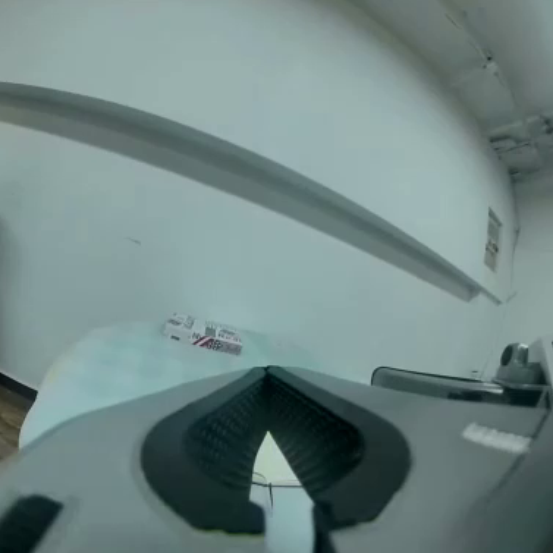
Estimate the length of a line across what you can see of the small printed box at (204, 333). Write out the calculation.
Physical size: about 24.9 cm
Edges: (166, 323), (241, 344)
Size in pixels = sqrt((241 - 166)^2 + (344 - 323)^2) = 78 px
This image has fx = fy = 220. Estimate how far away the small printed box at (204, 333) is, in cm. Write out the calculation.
Depth = focal length * physical size / size in pixels = 220 * 24.9 / 78 = 70.2 cm
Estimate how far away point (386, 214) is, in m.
1.06
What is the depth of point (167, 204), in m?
0.92
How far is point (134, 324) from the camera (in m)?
0.63
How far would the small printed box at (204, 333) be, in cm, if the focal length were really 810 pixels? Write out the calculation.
Depth = focal length * physical size / size in pixels = 810 * 24.9 / 78 = 258.6 cm
